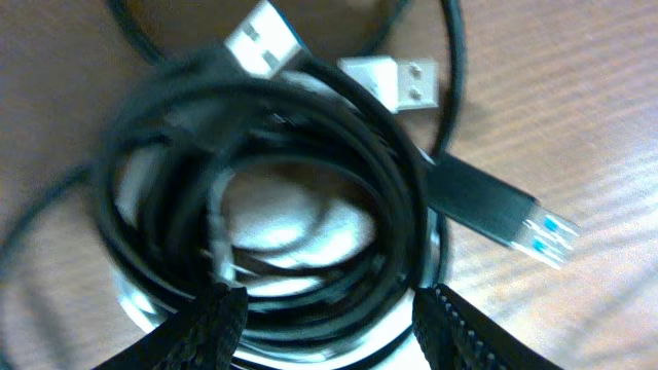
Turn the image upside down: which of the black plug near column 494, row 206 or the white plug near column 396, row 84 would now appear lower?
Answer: The white plug
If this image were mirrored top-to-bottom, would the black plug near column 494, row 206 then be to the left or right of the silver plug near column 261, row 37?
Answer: Right
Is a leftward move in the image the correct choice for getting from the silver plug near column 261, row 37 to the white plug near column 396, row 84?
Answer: No
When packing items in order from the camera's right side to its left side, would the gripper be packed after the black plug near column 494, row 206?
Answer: Yes
